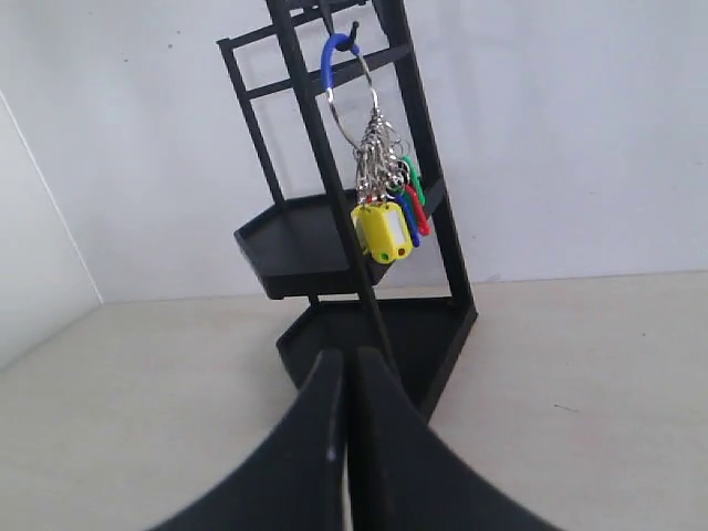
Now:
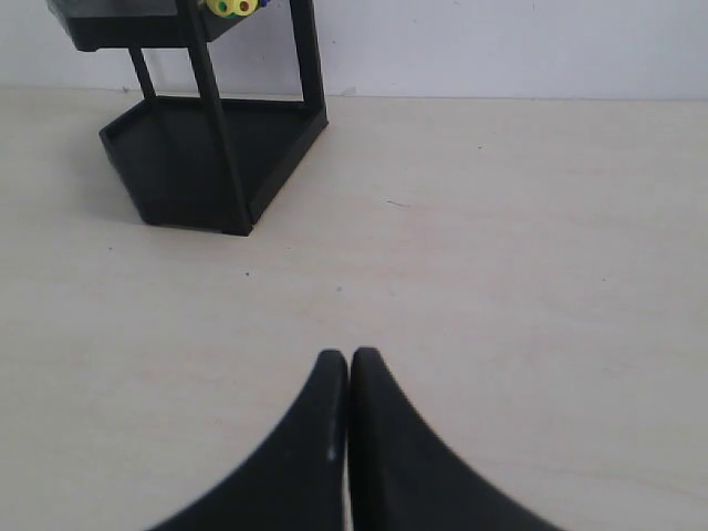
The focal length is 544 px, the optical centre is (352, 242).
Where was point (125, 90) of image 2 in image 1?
hidden
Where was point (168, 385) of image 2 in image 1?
out of view
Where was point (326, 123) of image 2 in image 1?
[476, 315]
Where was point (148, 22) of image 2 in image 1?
[325, 276]
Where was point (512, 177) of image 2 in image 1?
[690, 371]
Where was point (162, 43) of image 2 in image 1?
[335, 290]
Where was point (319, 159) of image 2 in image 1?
[474, 357]
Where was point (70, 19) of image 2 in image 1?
[265, 276]
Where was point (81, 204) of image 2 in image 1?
[264, 416]
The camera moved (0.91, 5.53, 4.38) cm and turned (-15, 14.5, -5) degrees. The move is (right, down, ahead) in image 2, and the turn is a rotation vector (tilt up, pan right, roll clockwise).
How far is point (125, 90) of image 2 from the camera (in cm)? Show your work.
Match in image 1: hidden, so can't triangulate
Depth ≈ 79.5 cm
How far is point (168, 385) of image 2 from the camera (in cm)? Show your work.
Match in image 1: out of view, so can't triangulate
Depth ≈ 34.3 cm
